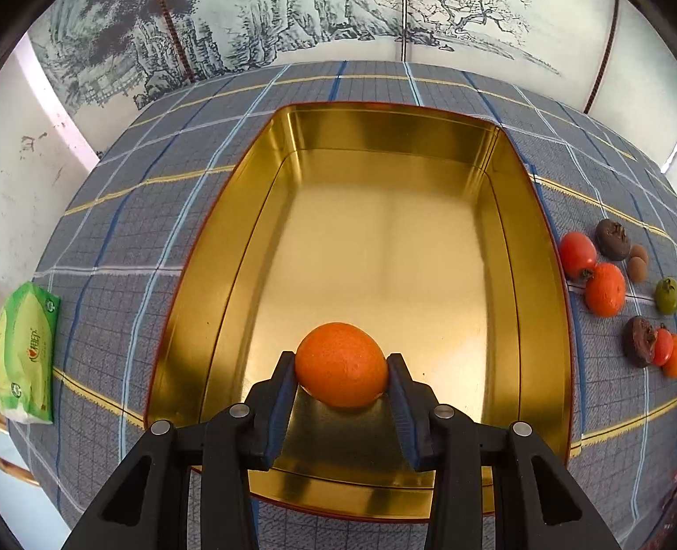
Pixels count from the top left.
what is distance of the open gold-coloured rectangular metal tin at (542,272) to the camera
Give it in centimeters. The depth is 11.2 cm.
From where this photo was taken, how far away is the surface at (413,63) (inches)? It's roughly 13.9 in from the lens.
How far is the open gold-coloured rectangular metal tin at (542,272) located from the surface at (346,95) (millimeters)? That's roughly 292 mm.
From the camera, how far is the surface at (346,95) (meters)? Estimated at 0.280 m.
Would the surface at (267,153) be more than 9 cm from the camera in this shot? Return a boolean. true
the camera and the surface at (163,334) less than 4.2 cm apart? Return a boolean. false
